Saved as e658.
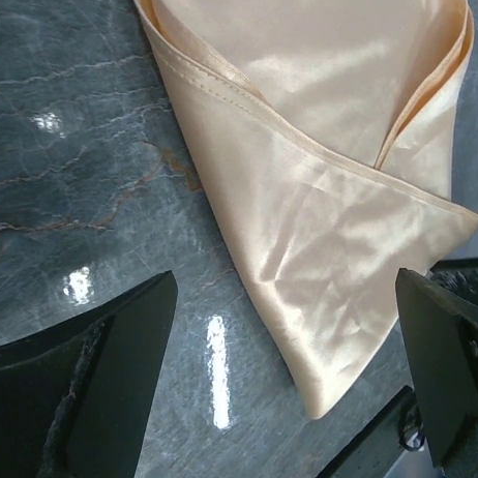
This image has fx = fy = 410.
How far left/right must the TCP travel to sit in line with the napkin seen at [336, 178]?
3 centimeters right
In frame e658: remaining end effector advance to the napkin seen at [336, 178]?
about 10 centimeters
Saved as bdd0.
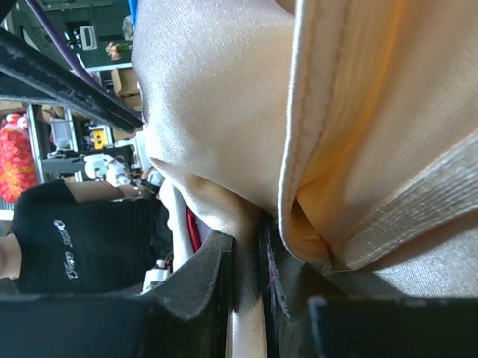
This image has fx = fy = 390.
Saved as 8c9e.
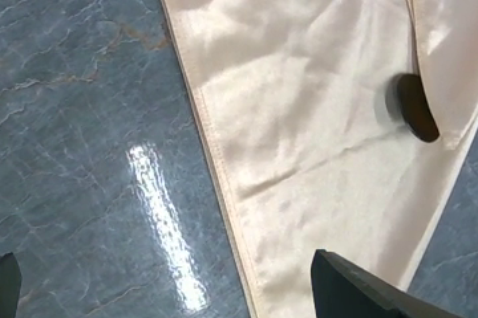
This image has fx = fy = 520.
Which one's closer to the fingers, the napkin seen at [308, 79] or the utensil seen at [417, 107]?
the napkin
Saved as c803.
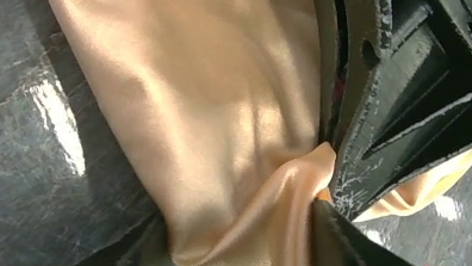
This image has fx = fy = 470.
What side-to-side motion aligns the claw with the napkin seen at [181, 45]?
2 centimeters left
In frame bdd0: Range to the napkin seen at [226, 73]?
about 10 centimeters
